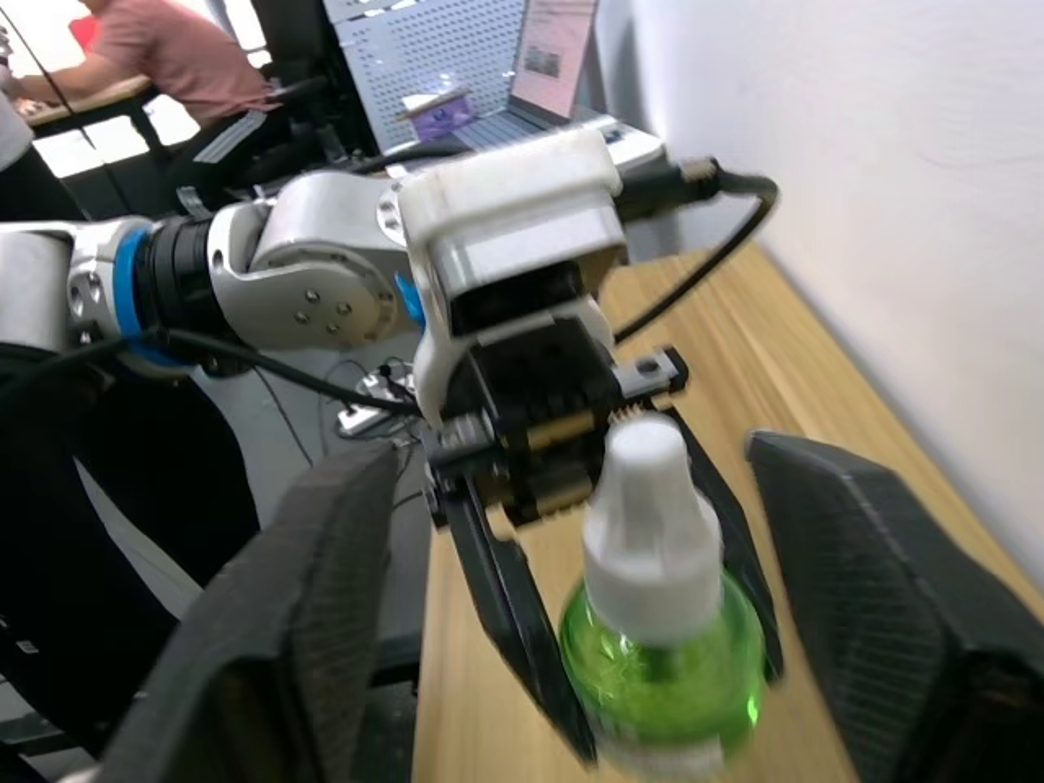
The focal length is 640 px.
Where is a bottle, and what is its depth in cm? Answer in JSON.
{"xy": [661, 640], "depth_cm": 11.9}
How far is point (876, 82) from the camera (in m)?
0.39
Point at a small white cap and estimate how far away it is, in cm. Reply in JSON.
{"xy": [650, 529], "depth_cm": 10.5}
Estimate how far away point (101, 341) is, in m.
0.26
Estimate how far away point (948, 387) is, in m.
0.38
